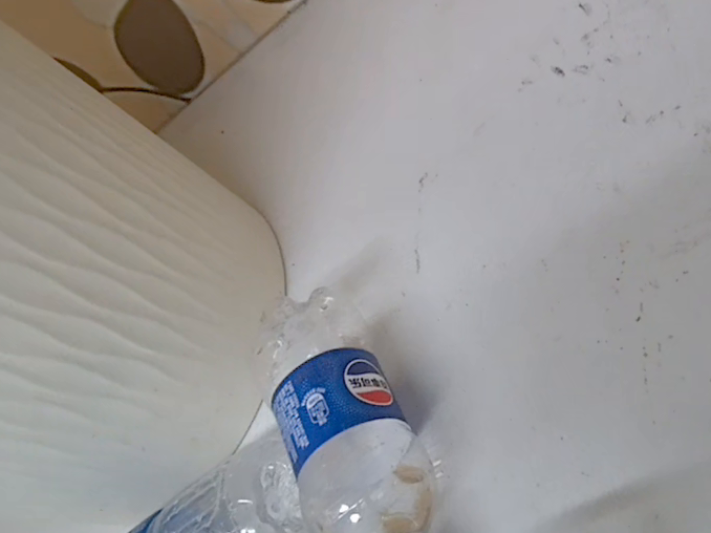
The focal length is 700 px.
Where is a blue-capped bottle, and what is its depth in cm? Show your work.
Position in the image: (351, 446)
Edge pixels: (298, 489), (411, 429)
Apparent span = √((411 - 298)² + (489 - 429)²) = 128 px
True span ≈ 5.6 cm
Distance from the camera = focal length · true span / apparent span = 700 · 5.6 / 128 = 30.6 cm
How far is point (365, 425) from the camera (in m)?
0.314
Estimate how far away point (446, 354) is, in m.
0.362
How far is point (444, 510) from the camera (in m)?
0.331
